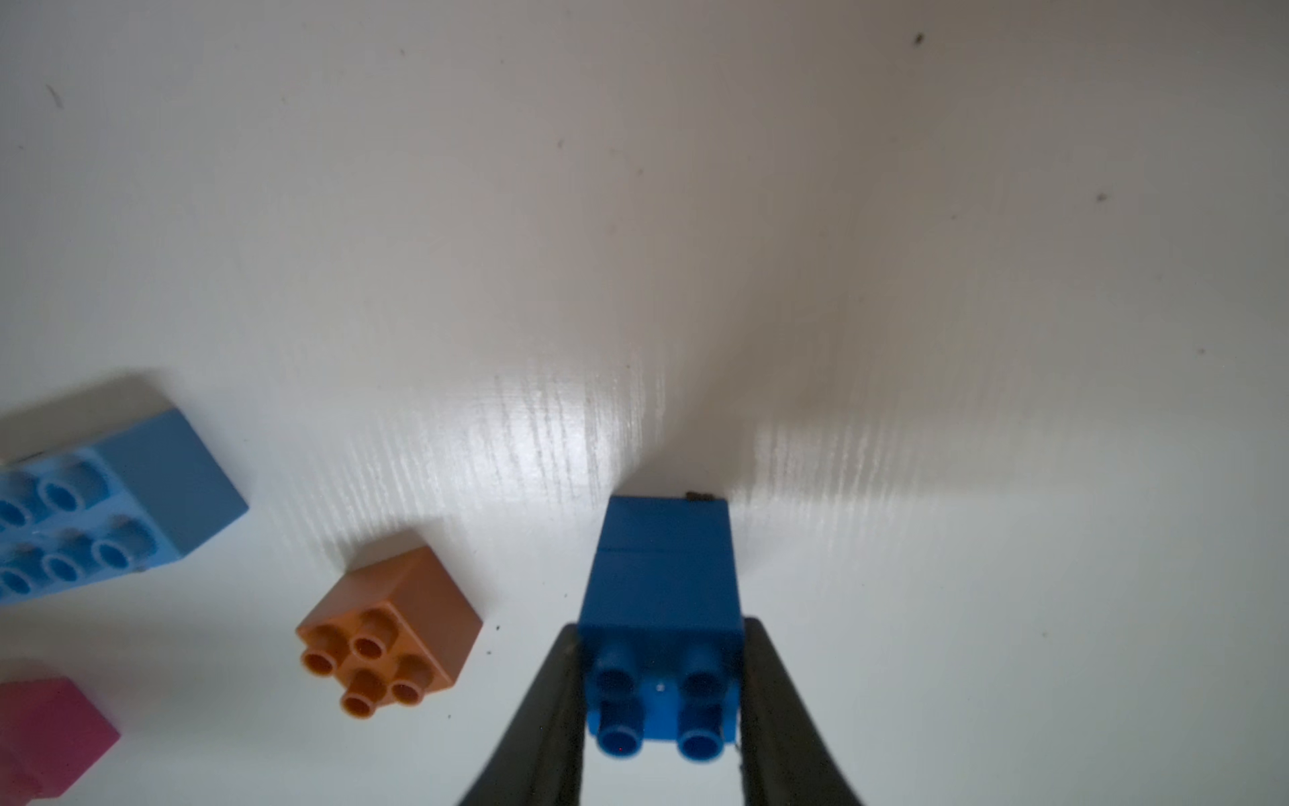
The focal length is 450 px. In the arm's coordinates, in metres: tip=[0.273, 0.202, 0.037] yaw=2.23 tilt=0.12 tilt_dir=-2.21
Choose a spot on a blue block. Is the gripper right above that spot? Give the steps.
Blue block: pixel (660, 622)
Spot straight below the gripper: (653, 655)
Offset right in the picture: about 0.001 m
Offset up in the picture: about 0.017 m
Picture right, in the arm's axes = (cos(yaw), sin(yaw)) = (cos(2.23), sin(2.23)) = (-0.612, 0.790)
Picture up, in the arm's axes = (-sin(yaw), cos(yaw)) = (-0.790, -0.612)
Move = offset right * picture right + offset up * picture up = 0.001 * (-0.612, 0.790) + 0.017 * (-0.790, -0.612) = (-0.014, -0.010) m
New position = tip + move = (0.273, 0.202) + (-0.014, -0.010) = (0.259, 0.192) m
Length of the move = sqrt((-0.014)^2 + (-0.010)^2) = 0.017 m
Lined up (within 0.02 m)? 0.017 < 0.02, so yes
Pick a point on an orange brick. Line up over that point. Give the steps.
Orange brick: pixel (391, 628)
Spot straight below the gripper: (653, 655)
Offset right in the picture: about -0.068 m
Offset up in the picture: about -0.012 m (as if seen from straight overhead; perspective puts the point's pixel above the landing spot)
Picture right, in the arm's axes = (cos(yaw), sin(yaw)) = (cos(2.23), sin(2.23)) = (-0.612, 0.790)
Picture up, in the arm's axes = (-sin(yaw), cos(yaw)) = (-0.790, -0.612)
Move = offset right * picture right + offset up * picture up = -0.068 * (-0.612, 0.790) + (-0.012) * (-0.790, -0.612) = (0.051, -0.046) m
New position = tip + move = (0.273, 0.202) + (0.051, -0.046) = (0.324, 0.156) m
Length of the move = sqrt(0.051^2 + (-0.046)^2) = 0.069 m
Already lined up (within 0.02 m)? 0.069 >= 0.02, so no
